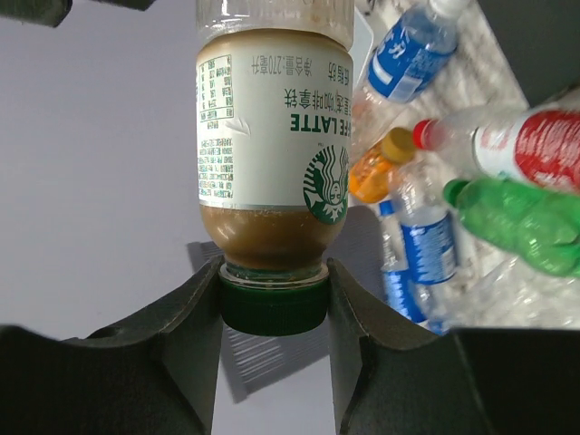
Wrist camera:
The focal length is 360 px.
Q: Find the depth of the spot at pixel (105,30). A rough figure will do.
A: 29 inches
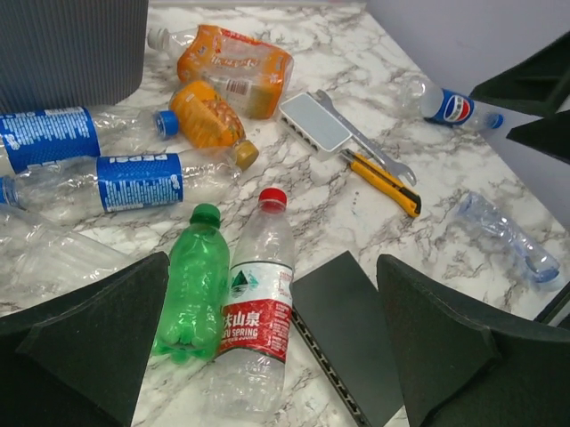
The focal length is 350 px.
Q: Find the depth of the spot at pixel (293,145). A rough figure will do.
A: 20 inches
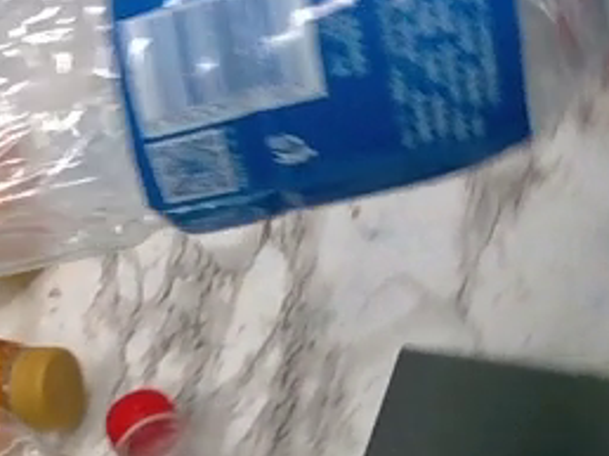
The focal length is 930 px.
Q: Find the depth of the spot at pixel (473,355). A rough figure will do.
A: 14 inches
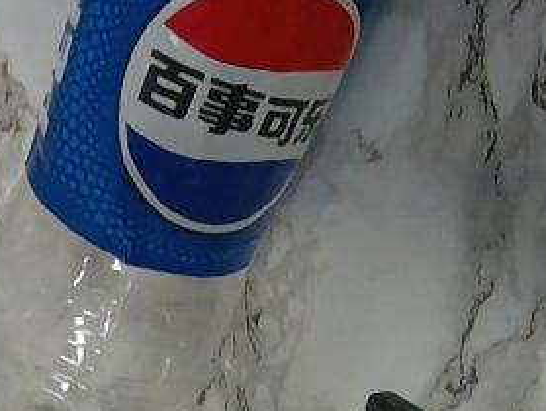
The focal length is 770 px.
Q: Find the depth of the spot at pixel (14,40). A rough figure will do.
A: 9 inches
